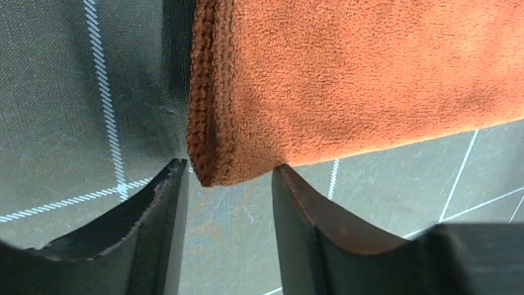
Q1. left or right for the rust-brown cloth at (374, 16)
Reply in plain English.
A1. Pretty sure it's right.

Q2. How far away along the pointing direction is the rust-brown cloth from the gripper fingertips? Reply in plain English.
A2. That'd be 40 millimeters.

